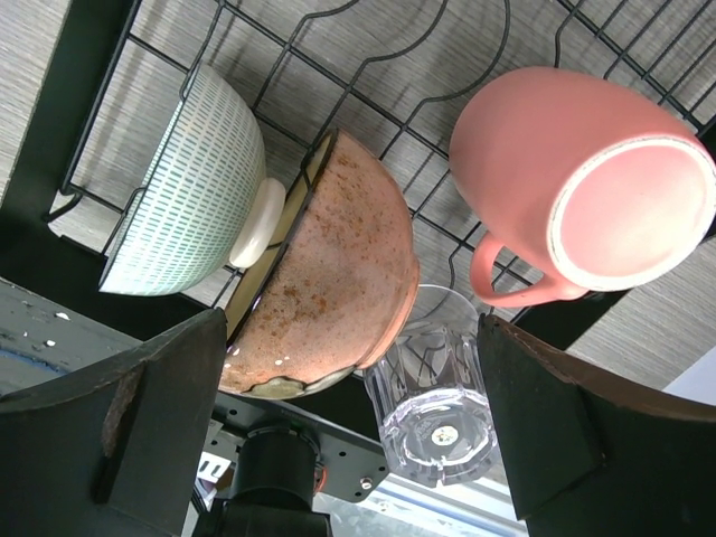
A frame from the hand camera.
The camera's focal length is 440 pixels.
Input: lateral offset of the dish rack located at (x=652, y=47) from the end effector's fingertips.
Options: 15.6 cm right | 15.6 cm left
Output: 15.6 cm right
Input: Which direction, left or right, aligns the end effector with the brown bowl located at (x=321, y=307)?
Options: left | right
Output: left
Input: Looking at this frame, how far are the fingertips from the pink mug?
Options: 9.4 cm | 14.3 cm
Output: 9.4 cm
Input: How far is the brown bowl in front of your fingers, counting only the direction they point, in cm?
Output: 1.4 cm
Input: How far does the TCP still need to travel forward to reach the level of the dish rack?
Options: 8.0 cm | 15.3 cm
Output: 15.3 cm
